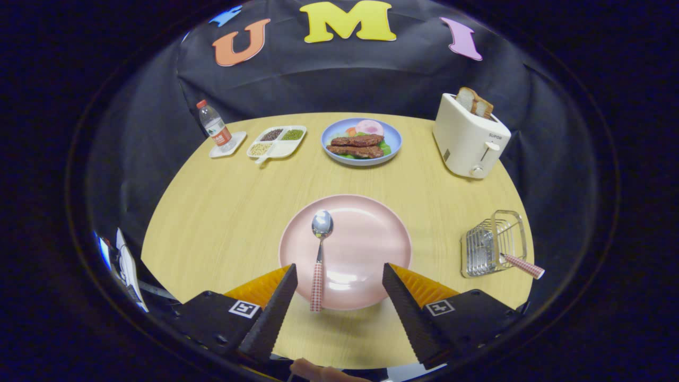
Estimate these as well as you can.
Checking: how far is the white toaster at column 469, row 138 from my camera right now (centimeters)? -> 25.7
How far does the camera sit from the spoon at column 319, row 254 (centimeters)? -> 24.3
At what distance from the camera does the pink plate at column 371, row 234 appear (centimeters)? -> 27.4
Point column 325, row 166 — depth (centimeters)? -> 38.6
From the camera, how far is point column 223, row 178 (centimeters)? -> 37.7
Point column 346, row 88: less than 100 cm from camera? -> yes
Of point column 343, row 189 and point column 476, row 237, which sits deeper in the scene? -> point column 343, row 189
